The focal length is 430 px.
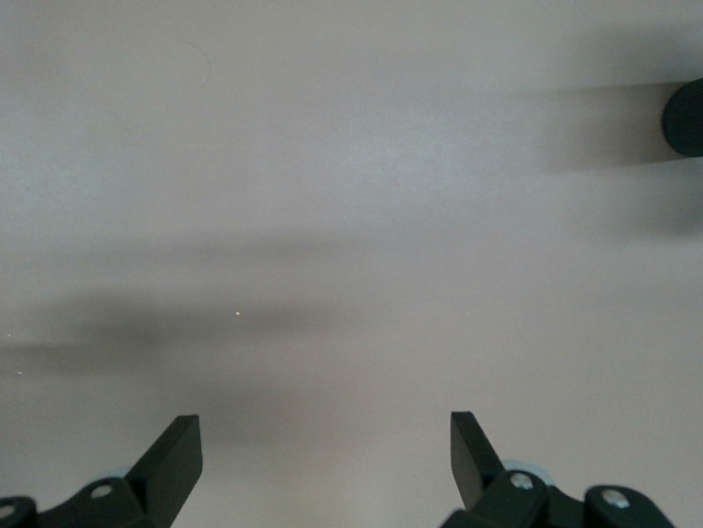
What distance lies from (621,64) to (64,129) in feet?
2.286

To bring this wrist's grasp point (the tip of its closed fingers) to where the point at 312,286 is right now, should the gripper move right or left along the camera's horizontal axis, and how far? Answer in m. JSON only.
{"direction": "left", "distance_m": 0.044}

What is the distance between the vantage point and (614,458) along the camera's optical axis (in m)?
0.610

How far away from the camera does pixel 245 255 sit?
554 millimetres

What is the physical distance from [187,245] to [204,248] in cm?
2.3

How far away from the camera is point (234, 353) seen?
57.5cm

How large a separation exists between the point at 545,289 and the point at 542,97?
247mm

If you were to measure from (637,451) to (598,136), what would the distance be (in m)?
0.450

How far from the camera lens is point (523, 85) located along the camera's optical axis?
525mm

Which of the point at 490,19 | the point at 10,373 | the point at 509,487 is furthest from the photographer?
the point at 10,373

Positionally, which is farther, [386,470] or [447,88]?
[386,470]

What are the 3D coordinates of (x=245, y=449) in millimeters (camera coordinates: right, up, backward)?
(-154, -259, -598)

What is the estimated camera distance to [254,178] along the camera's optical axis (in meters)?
0.539

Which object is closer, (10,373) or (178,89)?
(178,89)

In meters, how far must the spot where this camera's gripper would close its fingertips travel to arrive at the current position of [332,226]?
0.402

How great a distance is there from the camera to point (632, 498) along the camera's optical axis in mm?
92

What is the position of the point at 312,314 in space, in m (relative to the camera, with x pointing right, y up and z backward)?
(-0.056, -0.064, -0.568)

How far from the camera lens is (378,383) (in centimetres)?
58.5

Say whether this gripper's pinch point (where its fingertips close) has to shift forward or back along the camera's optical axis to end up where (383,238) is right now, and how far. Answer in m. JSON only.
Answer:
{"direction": "forward", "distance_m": 0.389}

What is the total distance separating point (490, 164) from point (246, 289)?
0.355 m

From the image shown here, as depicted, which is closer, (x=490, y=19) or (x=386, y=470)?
(x=490, y=19)

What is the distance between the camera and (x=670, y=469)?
0.614 m

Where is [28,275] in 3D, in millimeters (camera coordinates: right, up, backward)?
(-429, -13, -553)

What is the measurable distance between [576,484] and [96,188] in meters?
0.780

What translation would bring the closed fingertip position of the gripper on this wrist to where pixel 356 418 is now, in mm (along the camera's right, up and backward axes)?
(14, -154, -429)

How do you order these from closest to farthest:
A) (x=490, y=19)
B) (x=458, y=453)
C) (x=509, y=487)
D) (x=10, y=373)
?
(x=509, y=487) < (x=458, y=453) < (x=490, y=19) < (x=10, y=373)

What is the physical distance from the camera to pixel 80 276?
555 millimetres
